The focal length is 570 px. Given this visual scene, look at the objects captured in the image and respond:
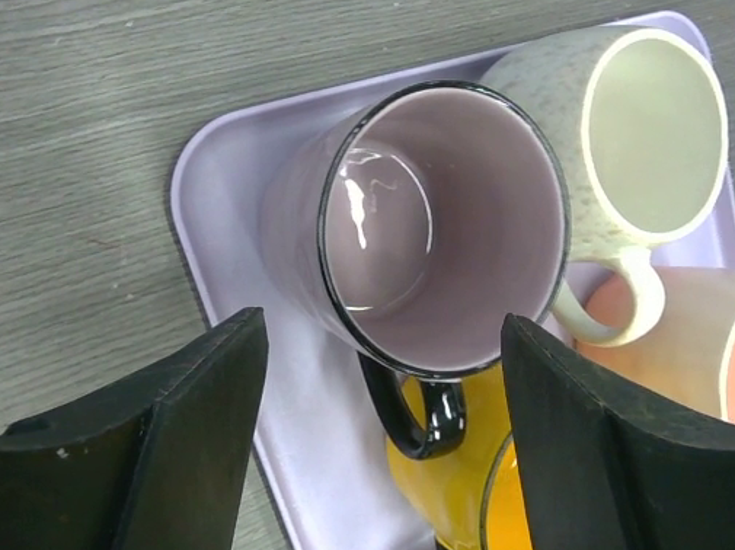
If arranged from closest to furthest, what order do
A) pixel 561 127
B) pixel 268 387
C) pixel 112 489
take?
pixel 112 489 < pixel 561 127 < pixel 268 387

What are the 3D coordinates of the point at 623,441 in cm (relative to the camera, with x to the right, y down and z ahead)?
(3.3, 2.1, 7.2)

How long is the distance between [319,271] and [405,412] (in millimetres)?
77

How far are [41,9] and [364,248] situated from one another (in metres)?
0.146

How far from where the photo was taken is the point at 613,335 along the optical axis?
22.9 centimetres

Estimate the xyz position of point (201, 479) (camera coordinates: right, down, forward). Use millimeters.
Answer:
(-29, 36, 102)

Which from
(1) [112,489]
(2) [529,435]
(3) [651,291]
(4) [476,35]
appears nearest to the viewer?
(1) [112,489]

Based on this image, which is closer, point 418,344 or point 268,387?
point 418,344

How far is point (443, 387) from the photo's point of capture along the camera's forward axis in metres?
0.184

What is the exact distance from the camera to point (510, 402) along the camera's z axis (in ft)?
0.453

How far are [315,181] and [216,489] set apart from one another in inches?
3.30

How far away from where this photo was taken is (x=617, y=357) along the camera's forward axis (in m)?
0.283

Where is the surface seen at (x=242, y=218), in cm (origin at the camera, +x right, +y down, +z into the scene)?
(-5.0, -2.2, 22.8)

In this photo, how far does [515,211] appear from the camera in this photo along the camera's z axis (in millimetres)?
198

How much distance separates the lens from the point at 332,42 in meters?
0.240

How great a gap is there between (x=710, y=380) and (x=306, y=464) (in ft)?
0.563

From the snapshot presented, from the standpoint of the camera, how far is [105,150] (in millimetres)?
210

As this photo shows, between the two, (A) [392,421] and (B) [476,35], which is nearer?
(A) [392,421]

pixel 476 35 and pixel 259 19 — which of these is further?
pixel 476 35

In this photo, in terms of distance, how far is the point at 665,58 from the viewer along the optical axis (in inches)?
8.16

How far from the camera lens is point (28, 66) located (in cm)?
19.8

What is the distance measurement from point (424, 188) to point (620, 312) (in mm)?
126
